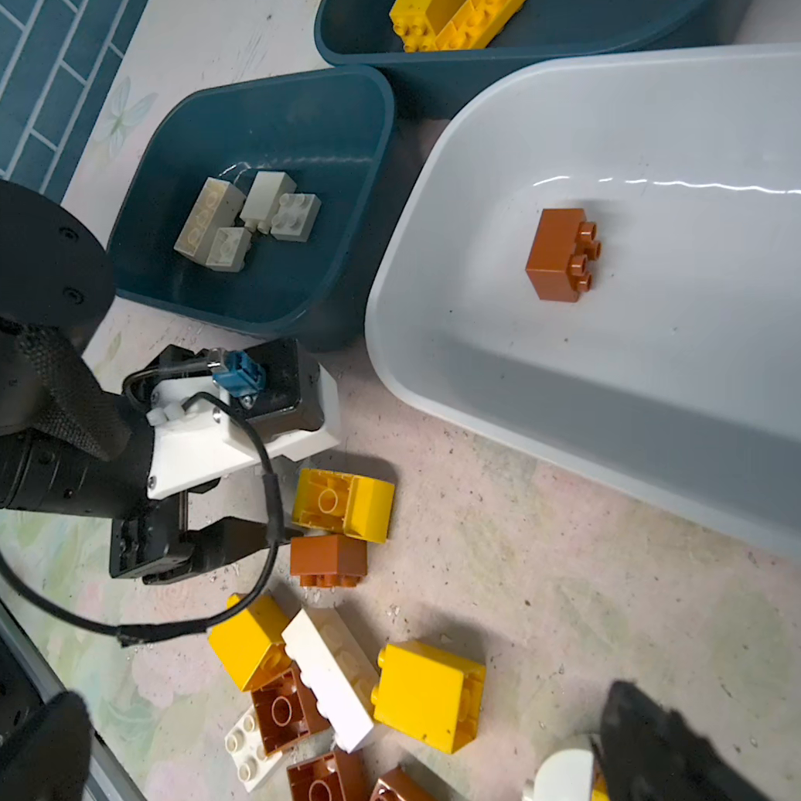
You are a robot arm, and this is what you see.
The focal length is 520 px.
Does the yellow brick @ (x=428, y=694) fall outside a 8 cm radius around the gripper's fingertips? Format: JSON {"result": true}
To land on the yellow brick @ (x=428, y=694), should the brown block @ (x=331, y=559) move up or down on screen? Format: JSON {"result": "down"}
